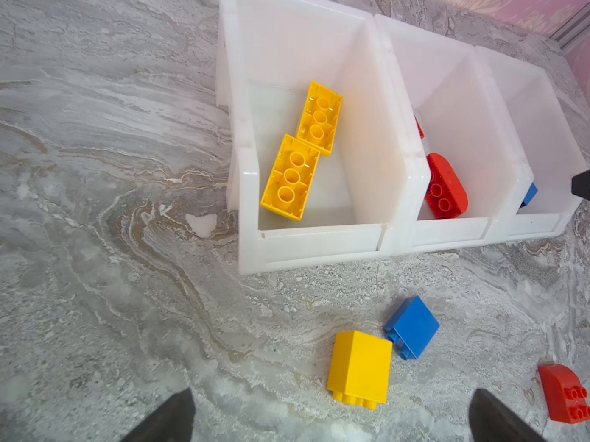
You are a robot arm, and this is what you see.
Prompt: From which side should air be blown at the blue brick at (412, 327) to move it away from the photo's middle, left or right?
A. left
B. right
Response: A.

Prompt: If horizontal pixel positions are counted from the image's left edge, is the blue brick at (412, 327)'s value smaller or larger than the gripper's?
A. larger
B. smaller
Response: A.

